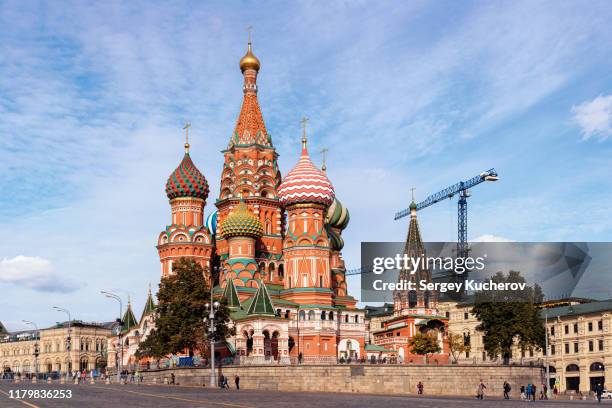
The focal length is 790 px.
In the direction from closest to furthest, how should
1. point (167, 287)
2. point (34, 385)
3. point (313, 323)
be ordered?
point (34, 385)
point (167, 287)
point (313, 323)

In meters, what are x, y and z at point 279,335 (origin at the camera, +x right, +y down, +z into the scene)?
(-2.37, 11.75, 70.88)

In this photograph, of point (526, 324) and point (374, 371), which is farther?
point (526, 324)

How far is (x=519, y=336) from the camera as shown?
7119 centimetres

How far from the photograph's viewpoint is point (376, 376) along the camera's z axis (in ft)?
181

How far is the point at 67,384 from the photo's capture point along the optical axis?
5522 cm

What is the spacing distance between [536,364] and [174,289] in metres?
30.0

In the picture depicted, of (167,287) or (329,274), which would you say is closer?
(167,287)

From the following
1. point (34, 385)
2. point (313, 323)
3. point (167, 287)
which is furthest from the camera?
point (313, 323)

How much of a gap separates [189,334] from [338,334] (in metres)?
23.7

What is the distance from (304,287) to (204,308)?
18385mm

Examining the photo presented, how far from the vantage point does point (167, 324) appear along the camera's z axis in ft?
192

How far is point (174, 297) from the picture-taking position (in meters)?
59.0

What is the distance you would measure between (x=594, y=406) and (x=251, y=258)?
44217 millimetres

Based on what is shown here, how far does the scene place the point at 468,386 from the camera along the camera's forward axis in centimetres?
5762

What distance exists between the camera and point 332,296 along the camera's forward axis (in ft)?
257

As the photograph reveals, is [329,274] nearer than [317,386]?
No

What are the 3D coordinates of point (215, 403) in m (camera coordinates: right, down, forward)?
(-3.69, 8.15, 32.38)

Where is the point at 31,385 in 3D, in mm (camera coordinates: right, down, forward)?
(-17731, 11724, 51219)

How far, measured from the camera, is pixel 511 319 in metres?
69.8

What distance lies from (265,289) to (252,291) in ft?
20.1

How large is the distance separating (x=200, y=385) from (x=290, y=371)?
6606 millimetres

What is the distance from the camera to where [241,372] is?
56094 millimetres
